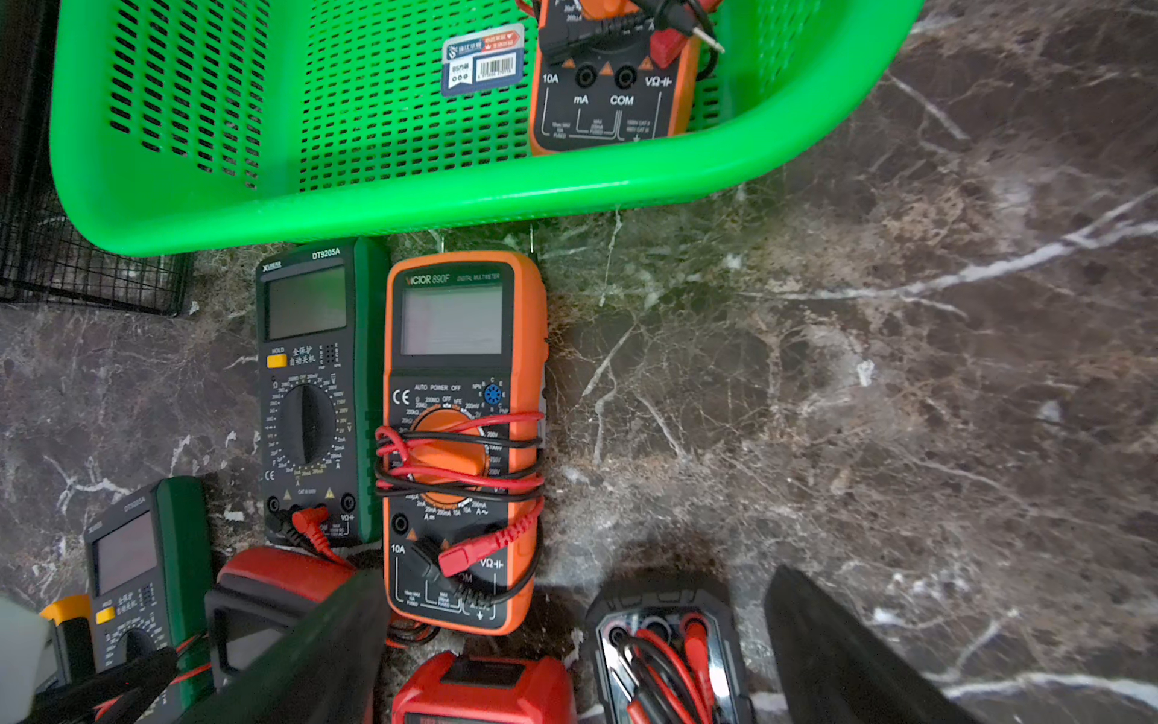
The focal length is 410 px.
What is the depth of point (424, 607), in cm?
20.0
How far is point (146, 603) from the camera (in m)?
0.260
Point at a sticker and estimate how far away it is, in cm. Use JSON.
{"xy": [480, 56], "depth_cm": 24.5}
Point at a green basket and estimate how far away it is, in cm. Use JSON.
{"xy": [251, 122], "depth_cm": 27.2}
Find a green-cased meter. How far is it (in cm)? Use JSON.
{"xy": [323, 282], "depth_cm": 24.6}
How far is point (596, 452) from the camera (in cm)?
21.9
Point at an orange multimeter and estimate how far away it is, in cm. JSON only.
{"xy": [460, 481], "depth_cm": 17.7}
